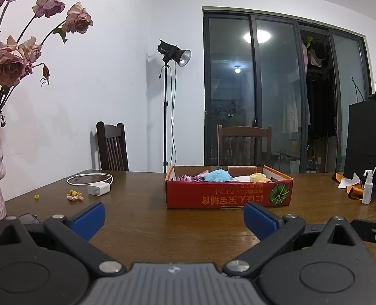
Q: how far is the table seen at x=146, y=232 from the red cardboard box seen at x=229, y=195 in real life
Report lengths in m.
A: Roughly 0.221 m.
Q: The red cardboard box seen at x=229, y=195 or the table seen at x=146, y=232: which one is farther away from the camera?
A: The farther one is the red cardboard box.
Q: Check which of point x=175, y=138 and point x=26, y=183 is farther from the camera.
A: Point x=175, y=138, I'd say.
